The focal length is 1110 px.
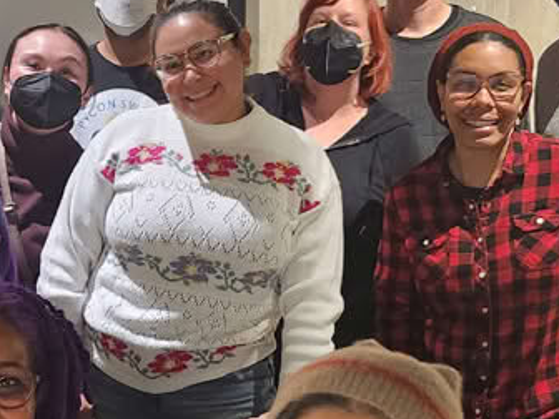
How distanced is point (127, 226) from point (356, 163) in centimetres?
58

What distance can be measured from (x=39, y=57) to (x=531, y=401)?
58.8 inches

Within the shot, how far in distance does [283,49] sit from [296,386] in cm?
135

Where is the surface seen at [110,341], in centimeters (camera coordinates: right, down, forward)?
(-41, 32, 269)

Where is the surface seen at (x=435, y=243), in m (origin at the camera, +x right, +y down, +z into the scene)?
(0.37, 0.08, 2.68)

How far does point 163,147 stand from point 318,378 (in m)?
1.23

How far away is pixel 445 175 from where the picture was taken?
268 centimetres

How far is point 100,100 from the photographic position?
2.77 m

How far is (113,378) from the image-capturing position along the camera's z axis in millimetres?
2716

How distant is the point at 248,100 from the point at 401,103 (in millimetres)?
365

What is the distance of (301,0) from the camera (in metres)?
2.73

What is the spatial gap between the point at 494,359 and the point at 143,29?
118 centimetres

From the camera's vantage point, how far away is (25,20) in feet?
9.30

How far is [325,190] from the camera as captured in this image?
2687mm

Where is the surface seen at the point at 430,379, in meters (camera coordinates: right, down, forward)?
(0.20, 0.23, 1.51)

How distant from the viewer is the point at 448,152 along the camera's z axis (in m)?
2.68

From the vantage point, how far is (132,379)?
2711mm

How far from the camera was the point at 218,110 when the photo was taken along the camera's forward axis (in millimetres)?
2618
